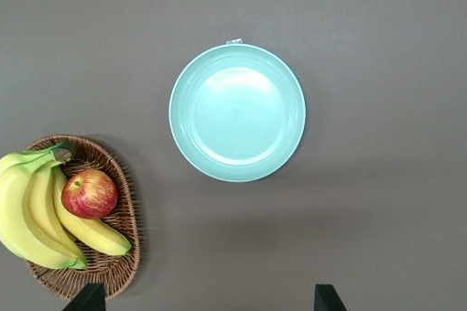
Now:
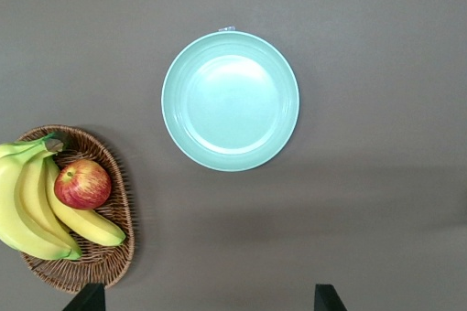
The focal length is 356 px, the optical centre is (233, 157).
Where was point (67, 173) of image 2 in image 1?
[74, 182]
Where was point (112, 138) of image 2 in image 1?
[119, 148]
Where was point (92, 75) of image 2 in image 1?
[101, 85]
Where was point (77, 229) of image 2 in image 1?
[83, 238]
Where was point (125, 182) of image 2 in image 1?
[132, 192]
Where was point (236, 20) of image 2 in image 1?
[243, 33]
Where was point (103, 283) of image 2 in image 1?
[108, 292]
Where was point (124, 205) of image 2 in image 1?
[130, 214]
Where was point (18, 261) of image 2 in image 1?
[24, 269]
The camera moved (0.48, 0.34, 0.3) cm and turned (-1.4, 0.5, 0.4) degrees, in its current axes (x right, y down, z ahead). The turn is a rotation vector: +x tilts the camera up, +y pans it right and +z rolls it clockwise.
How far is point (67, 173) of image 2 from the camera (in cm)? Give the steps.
Same point in image 1: (74, 182)
Lens distortion: small
With the camera's turn undone = (74, 182) rotated by (1.4, -0.5, -0.4) degrees = (71, 174)
Disparity in x = 71 - 67 = 4 px, too small to triangulate
Depth: about 50.8 cm
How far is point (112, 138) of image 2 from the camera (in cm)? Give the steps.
Same point in image 1: (119, 148)
Lens distortion: small
With the camera's turn undone = (119, 148) rotated by (1.4, -0.5, -0.4) degrees = (115, 140)
Disparity in x = 115 - 112 = 3 px, too small to triangulate
Depth: about 56.0 cm
